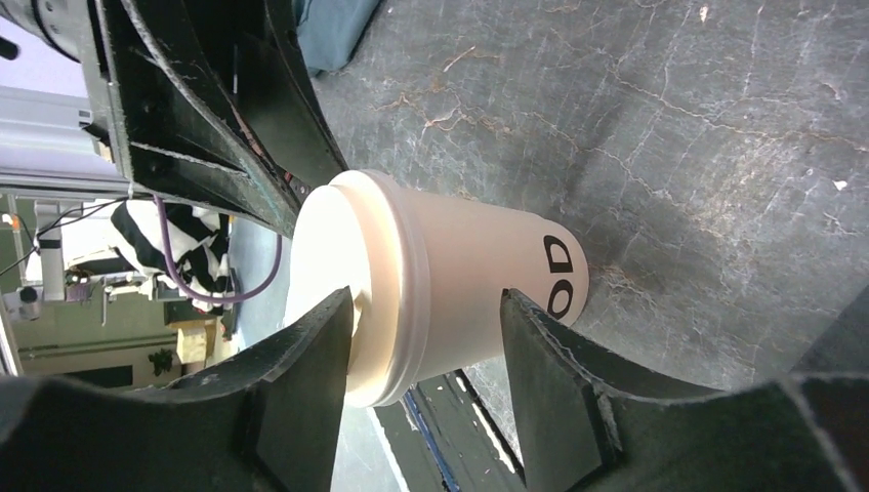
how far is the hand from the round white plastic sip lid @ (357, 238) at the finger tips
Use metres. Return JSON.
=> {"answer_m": 0.031}
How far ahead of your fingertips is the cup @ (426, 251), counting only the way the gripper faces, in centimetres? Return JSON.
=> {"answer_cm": 0.9}
